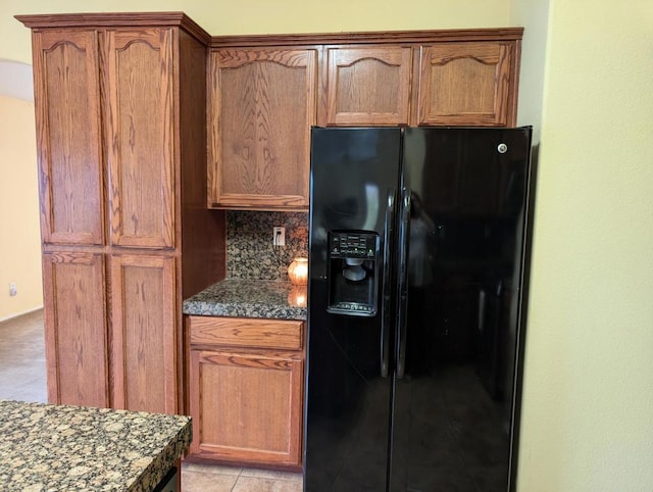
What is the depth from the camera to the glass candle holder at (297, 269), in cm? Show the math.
Opposite edges: (297, 256), (297, 285)
Physical span parallel to the image plane ≈ 16.3 cm
Apparent span = 285 - 256 = 29 px
Focal length ≈ 440 px
Depth = focal length · physical span / apparent span = 440 · 16.3 / 29 = 247.3 cm
